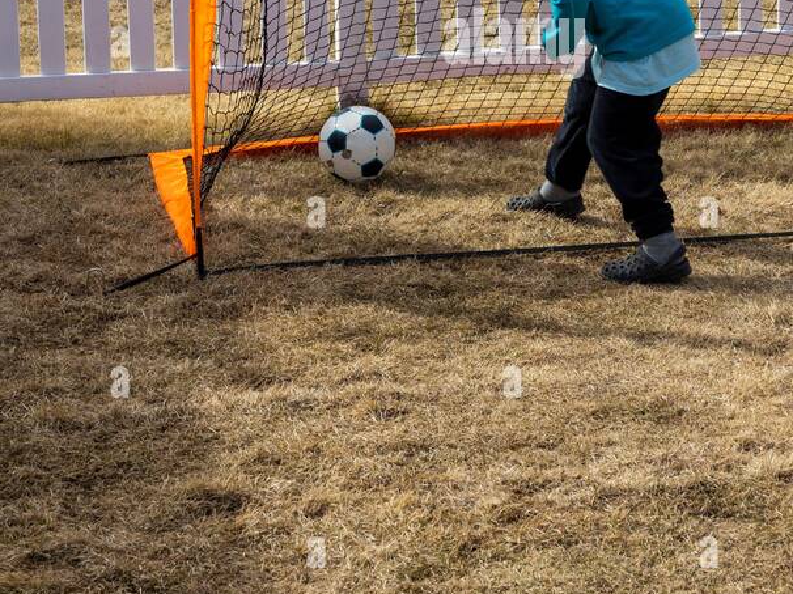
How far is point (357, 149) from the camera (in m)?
6.809
